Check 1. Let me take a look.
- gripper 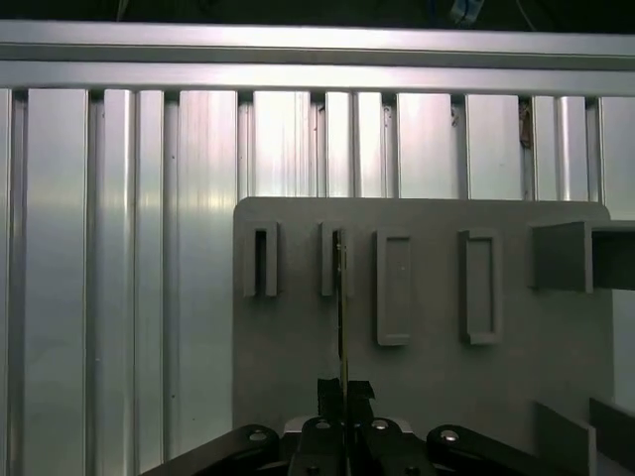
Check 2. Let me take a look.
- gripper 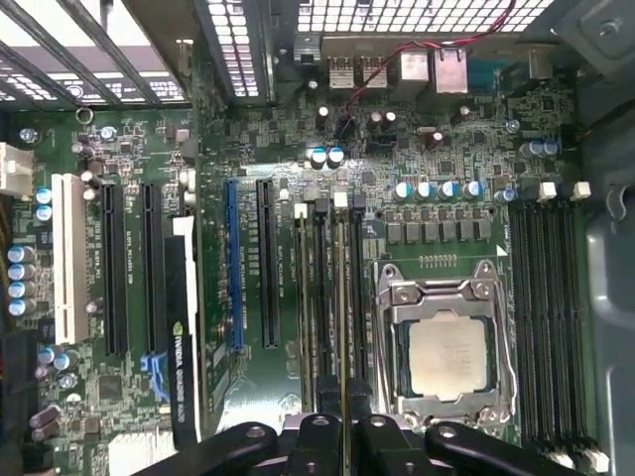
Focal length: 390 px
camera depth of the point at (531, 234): 22 centimetres
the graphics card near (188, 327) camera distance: 14 centimetres
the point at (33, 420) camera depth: 19 centimetres
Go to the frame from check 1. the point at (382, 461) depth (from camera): 9 centimetres
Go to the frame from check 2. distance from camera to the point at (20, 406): 19 centimetres
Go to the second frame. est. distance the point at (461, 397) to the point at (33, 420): 22 centimetres
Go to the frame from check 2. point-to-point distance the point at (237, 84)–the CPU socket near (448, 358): 18 centimetres
